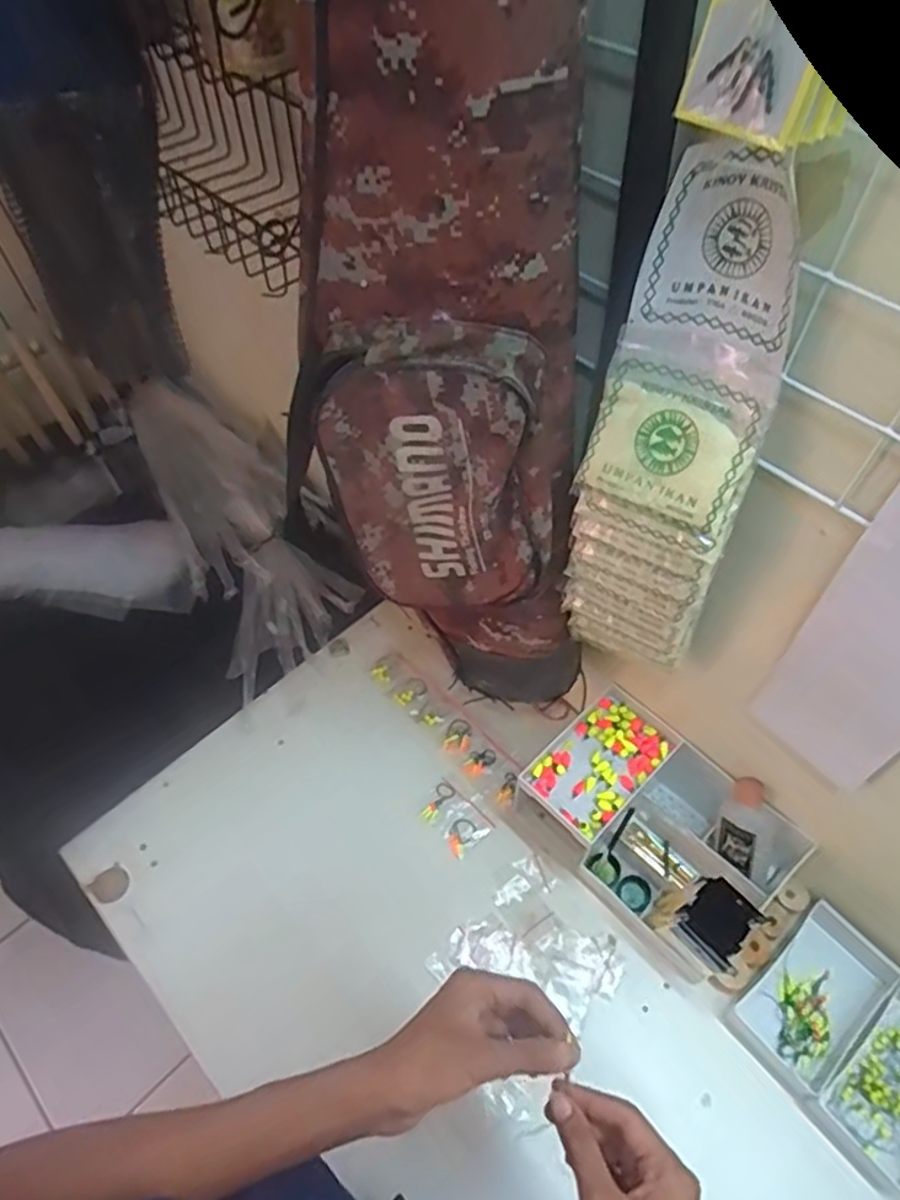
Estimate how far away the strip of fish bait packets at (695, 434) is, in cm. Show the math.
Edge pixels: (764, 149), (606, 651)
True size ≈ 33.7 cm
Size in the image = √((764 - 606)² + (651 - 149)²) = 526 px
Focal length ≈ 720 px
Distance = focal length · true size / size in the image = 720 · 33.7 / 526 = 46.1 cm
